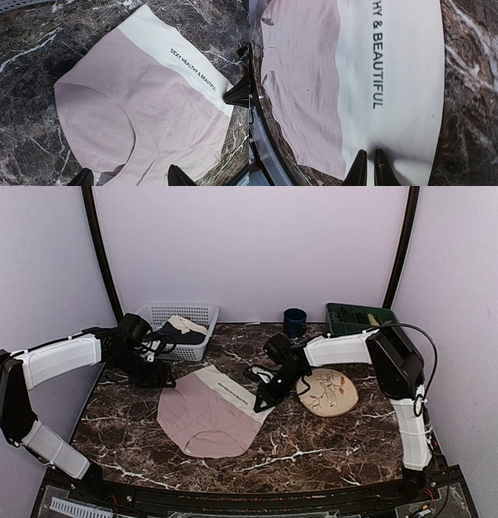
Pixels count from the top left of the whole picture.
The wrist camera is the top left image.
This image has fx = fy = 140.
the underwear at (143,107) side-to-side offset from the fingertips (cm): right by 2.0
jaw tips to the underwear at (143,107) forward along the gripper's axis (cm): 12.0
